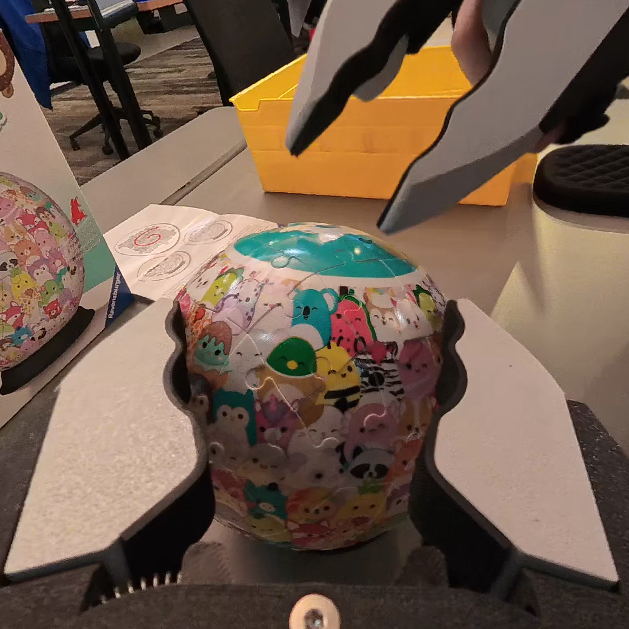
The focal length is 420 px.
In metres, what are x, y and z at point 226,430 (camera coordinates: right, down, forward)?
(-0.026, 0.034, 0.124)

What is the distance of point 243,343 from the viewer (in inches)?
4.88

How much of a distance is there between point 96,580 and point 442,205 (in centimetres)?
13.3

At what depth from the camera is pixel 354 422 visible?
120 millimetres

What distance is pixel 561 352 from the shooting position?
265 mm

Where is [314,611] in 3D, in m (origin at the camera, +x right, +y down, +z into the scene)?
(0.000, 0.036, 0.051)

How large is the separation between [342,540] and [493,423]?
0.081 meters

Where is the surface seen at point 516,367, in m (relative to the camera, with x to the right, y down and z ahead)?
(0.046, 0.012, 0.096)

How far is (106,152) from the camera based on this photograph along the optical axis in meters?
3.006

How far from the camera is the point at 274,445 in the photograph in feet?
0.393

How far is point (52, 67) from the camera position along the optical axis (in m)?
2.769

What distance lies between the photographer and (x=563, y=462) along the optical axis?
0.239 ft

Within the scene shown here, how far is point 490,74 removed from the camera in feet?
0.427

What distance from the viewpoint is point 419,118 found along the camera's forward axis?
0.379m
